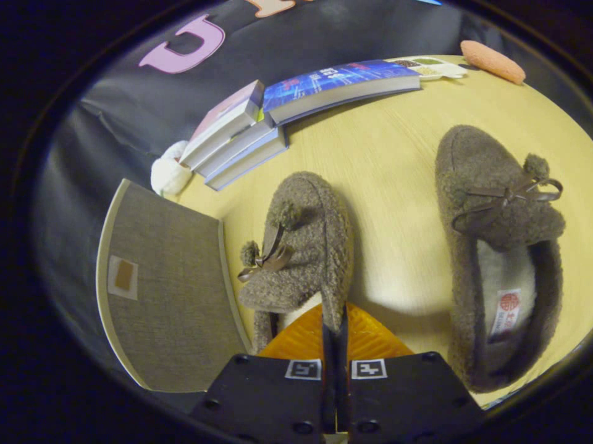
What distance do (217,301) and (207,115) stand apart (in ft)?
1.522

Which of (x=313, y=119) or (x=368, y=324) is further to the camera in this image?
(x=313, y=119)

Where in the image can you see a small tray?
(432,66)

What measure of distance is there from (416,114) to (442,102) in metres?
0.064

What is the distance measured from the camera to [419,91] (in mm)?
222

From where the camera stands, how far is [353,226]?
0.630 feet

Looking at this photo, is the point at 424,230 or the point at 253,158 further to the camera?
the point at 253,158

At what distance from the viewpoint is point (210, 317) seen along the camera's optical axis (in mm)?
193

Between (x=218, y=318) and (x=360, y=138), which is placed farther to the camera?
(x=360, y=138)

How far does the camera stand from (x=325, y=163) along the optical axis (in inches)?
9.79

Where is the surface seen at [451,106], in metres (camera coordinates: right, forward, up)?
(0.212, 0.184, 0.205)

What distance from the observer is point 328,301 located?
4.47 inches

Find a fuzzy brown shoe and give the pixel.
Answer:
(301,246)

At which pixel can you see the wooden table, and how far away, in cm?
[395, 203], 17.9 cm

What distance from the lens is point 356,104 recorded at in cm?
27.3

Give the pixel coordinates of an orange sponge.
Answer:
[492,60]

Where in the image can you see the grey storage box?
(166, 290)

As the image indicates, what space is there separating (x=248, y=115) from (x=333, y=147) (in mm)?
139

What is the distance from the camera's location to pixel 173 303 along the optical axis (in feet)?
0.531

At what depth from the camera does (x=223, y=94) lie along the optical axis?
1.800 feet

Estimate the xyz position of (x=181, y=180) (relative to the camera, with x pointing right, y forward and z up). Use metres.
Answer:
(-0.309, 0.464, 0.125)

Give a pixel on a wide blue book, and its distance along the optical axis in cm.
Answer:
[339,87], 23.2 cm

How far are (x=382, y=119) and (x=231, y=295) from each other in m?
0.341
